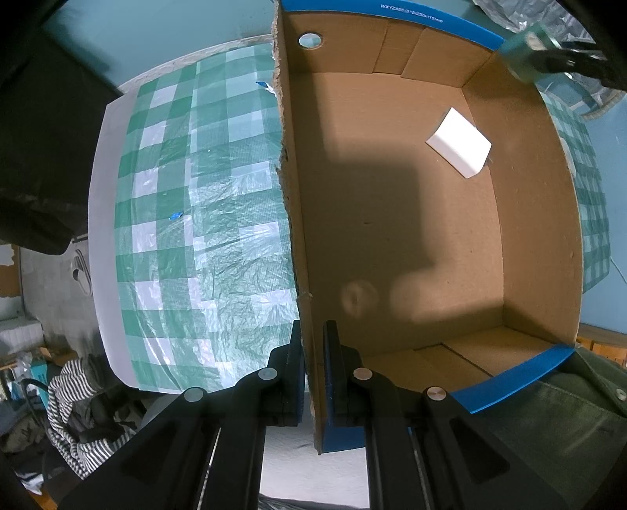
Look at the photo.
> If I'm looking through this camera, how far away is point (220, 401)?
That's 6.7 cm.
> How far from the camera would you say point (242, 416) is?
Its depth is about 5.6 cm.
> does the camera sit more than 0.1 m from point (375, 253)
yes
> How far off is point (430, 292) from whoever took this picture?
Around 20.4 cm.
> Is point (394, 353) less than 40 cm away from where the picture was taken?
yes
